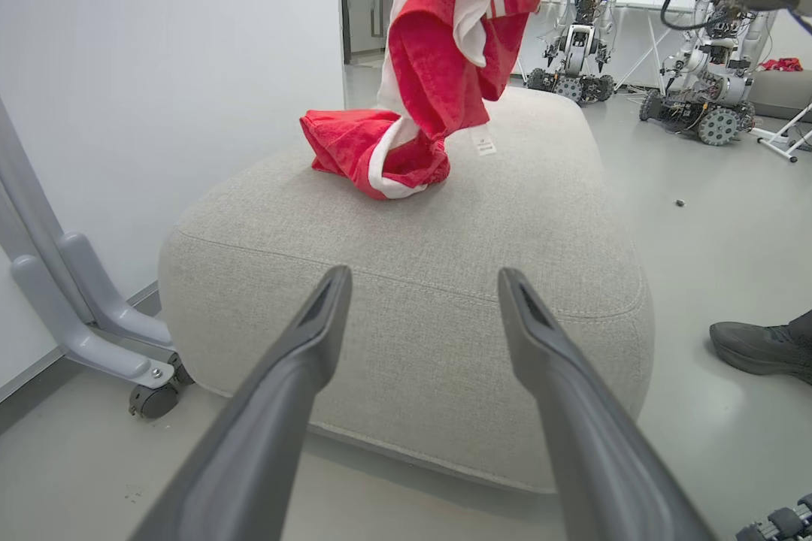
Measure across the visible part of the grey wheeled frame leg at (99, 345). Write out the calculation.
Physical size ~ 24.9 cm
Endpoints: (11, 274), (152, 388)
Apparent size = sqrt((152 - 11)**2 + (388 - 274)**2) = 181 px
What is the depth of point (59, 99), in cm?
50.2
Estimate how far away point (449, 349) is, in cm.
32.7
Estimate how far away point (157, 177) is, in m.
0.678
